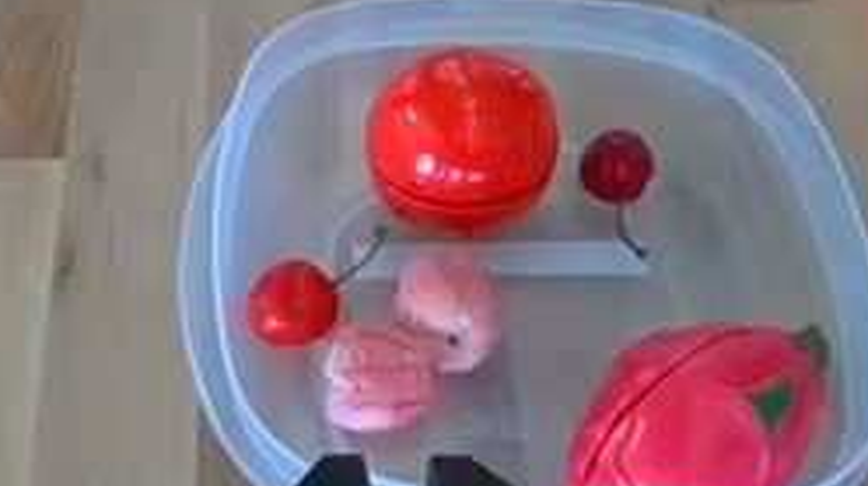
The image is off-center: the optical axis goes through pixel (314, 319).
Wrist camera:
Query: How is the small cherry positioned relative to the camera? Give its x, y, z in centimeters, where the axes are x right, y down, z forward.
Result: (9.1, -4.6, 33.8)
